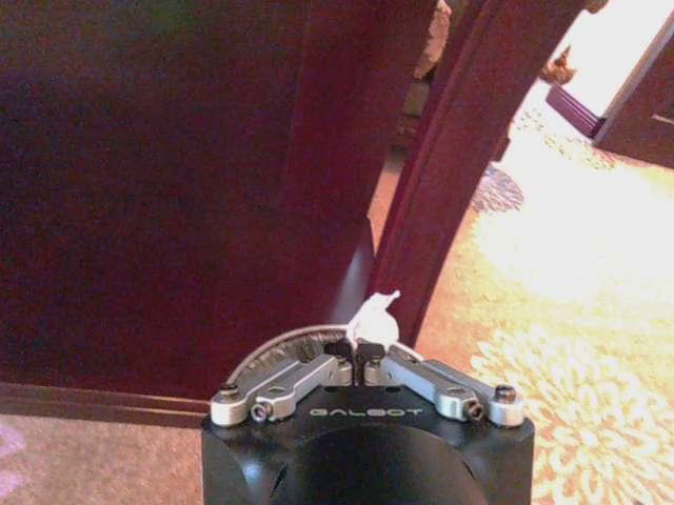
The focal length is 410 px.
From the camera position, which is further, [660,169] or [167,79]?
[660,169]

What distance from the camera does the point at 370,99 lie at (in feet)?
2.281

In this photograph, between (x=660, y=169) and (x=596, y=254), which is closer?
(x=596, y=254)

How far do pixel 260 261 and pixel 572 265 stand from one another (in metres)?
0.833

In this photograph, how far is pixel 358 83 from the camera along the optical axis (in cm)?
67.7

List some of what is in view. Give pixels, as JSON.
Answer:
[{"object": "crumpled white paper scrap", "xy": [376, 315]}]

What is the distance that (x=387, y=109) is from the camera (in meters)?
0.709

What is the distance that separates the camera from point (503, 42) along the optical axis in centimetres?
30.6

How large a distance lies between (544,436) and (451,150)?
56.1cm

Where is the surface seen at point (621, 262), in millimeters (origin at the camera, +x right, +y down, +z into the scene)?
(808, 21, 1137)

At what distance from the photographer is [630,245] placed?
1.217 metres

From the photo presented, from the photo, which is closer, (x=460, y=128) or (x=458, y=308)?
(x=460, y=128)

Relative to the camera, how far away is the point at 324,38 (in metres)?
0.632

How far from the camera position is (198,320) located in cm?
62.9

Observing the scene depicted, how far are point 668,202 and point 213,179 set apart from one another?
1649 millimetres

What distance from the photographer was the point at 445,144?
374 millimetres

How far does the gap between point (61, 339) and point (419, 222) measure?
505 millimetres

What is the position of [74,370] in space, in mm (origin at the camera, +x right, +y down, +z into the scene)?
(-338, 152, 536)
